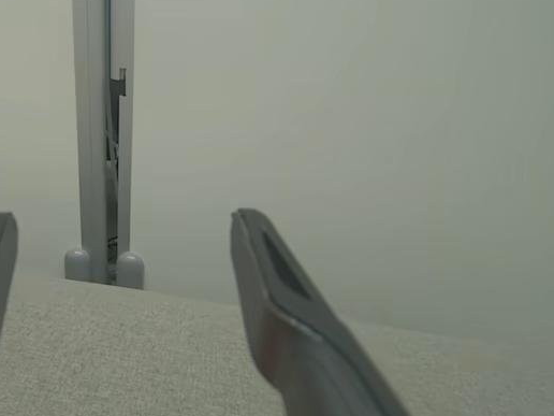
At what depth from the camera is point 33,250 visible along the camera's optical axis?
0.71 meters

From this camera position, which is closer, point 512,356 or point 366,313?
point 512,356

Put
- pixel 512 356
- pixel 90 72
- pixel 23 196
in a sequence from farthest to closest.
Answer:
pixel 23 196
pixel 90 72
pixel 512 356

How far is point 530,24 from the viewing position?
1.980 feet

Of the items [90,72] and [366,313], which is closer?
[90,72]

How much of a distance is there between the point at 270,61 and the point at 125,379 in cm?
40.7

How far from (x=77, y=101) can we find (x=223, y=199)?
22.4cm

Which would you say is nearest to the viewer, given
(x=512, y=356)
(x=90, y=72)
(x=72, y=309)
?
(x=72, y=309)

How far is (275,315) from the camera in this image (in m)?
0.08

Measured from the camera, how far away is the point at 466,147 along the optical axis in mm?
656

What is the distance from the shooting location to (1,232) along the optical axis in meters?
0.09

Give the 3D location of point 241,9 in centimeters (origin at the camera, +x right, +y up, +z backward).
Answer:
(-3.8, 22.1, -59.4)

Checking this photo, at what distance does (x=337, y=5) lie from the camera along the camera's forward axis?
1.949 ft

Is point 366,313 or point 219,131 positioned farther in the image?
point 366,313

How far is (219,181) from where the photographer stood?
0.68 m

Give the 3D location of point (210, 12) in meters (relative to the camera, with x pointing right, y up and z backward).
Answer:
(-0.072, 0.220, -0.594)

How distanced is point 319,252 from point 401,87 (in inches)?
8.66

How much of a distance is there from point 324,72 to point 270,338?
0.56 meters

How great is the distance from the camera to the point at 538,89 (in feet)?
2.07

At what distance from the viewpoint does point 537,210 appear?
685 millimetres

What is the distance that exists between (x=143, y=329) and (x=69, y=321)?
0.185 feet

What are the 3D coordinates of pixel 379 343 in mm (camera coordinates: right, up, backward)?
(73, -101, -443)

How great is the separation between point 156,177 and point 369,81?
0.902 ft
